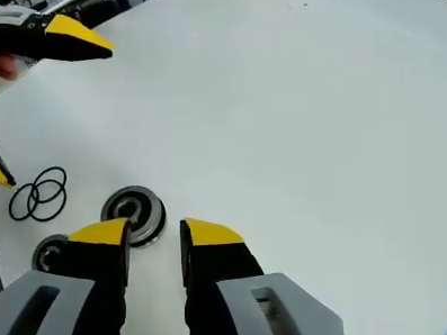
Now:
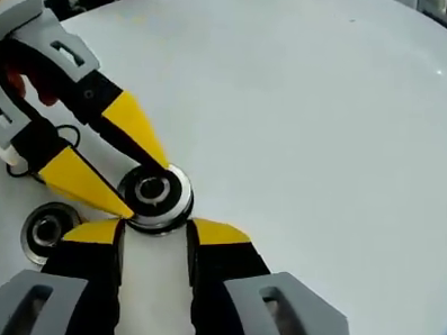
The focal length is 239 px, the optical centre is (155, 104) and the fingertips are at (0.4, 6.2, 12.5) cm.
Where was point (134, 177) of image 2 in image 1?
[113, 201]
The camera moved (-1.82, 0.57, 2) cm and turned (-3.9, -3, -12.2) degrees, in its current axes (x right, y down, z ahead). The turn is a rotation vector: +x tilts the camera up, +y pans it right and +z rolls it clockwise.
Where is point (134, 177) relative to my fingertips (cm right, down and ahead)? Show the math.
In image 1: (113, 201)
Lens distortion: too large to triangulate
Depth by eye: about 13.1 cm
Right of the camera = (x - centre x) * depth / focal length = (134 - 155) * 13.1 / 239 = -1.2 cm
Down from the camera = (y - centre y) * depth / focal length = (177 - 104) * 13.1 / 239 = 4.0 cm
Offset = (right, down, depth) - fingertips = (-1.2, 4.0, 13.1) - (0.4, 6.2, 12.5) = (-1.6, -2.2, 0.6) cm
Would closing now pinch that exact spot? no
